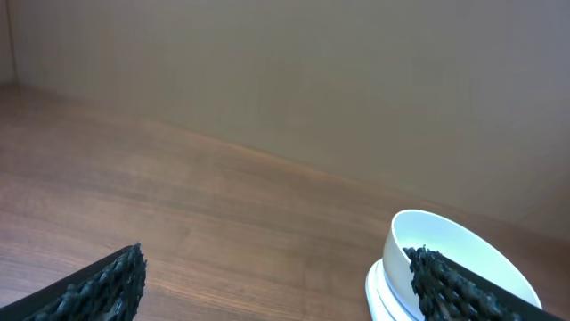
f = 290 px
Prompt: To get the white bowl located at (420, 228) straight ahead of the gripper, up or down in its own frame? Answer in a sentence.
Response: For pointing at the white bowl located at (420, 228), the required vertical shift in the end effector's frame is down.

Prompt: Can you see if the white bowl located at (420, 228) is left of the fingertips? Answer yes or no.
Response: no

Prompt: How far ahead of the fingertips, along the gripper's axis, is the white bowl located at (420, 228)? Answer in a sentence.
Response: In the gripper's forward direction, the gap from the tips to the white bowl located at (420, 228) measures 25.0 cm.

